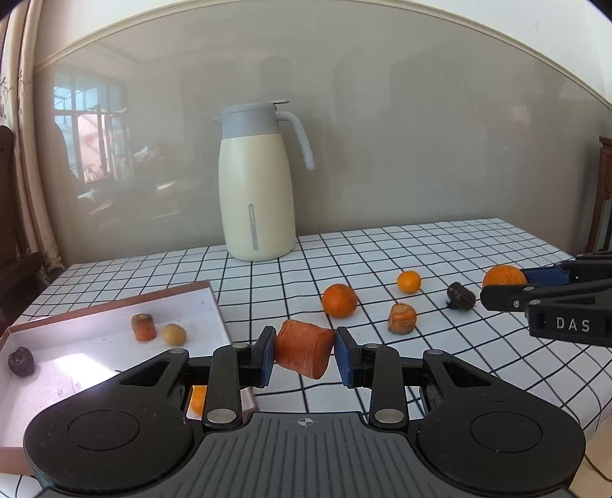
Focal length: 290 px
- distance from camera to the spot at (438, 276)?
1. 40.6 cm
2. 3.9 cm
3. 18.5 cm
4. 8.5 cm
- 1
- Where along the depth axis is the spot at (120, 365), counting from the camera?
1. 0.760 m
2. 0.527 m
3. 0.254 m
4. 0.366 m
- 3
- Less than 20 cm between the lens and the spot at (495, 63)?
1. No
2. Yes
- 1
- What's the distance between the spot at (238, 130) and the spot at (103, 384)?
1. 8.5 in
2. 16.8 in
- 2
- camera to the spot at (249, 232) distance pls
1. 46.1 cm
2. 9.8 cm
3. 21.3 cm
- 1
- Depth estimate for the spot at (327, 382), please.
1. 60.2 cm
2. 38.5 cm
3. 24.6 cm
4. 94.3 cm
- 3
